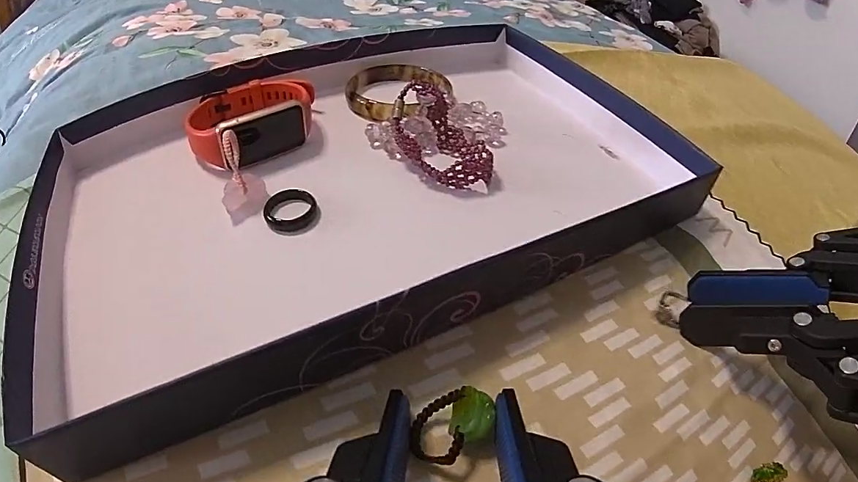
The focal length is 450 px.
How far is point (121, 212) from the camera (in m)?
0.17
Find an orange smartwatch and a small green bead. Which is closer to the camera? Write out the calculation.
Orange smartwatch: pixel (267, 117), depth ~ 18.1 cm
Small green bead: pixel (471, 414), depth ~ 12.3 cm
Depths: 12.3 < 18.1
Closer: small green bead
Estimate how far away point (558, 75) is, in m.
0.26
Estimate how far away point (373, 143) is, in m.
0.21
